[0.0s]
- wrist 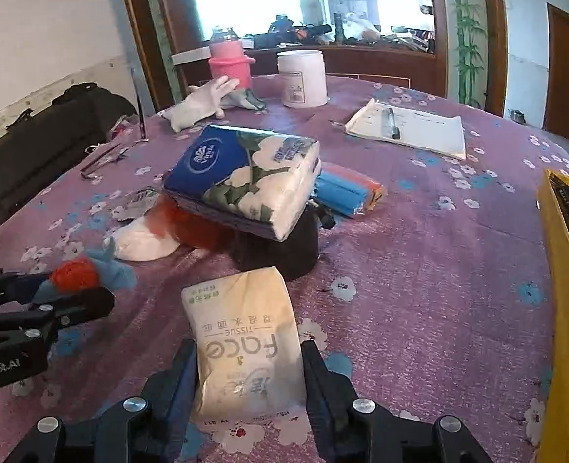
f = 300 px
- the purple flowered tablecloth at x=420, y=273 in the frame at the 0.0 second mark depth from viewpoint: 19 cm
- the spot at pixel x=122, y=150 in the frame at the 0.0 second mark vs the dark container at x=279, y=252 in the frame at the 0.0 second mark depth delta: 27 cm
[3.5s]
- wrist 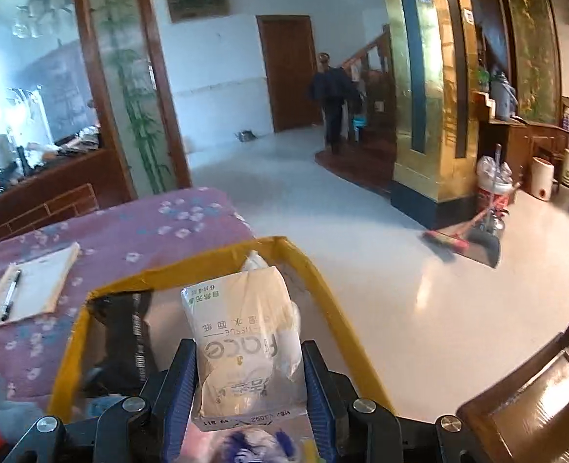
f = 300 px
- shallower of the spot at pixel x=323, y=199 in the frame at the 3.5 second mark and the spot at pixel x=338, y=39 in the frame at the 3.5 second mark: the spot at pixel x=323, y=199 in the frame at the 3.5 second mark
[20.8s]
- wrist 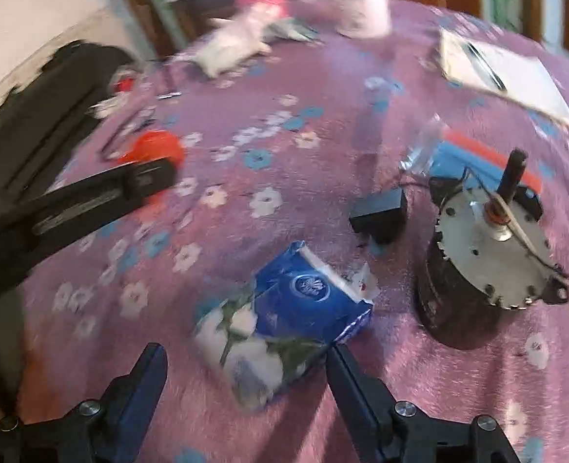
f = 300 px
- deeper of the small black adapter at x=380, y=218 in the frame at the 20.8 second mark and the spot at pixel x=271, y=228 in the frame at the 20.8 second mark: the spot at pixel x=271, y=228 in the frame at the 20.8 second mark
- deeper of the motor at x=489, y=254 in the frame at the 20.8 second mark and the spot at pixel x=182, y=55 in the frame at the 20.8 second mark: the spot at pixel x=182, y=55 in the frame at the 20.8 second mark
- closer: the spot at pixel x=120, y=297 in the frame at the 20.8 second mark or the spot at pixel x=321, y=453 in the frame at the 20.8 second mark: the spot at pixel x=321, y=453 in the frame at the 20.8 second mark
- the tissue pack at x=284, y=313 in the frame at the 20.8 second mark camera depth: 13 cm
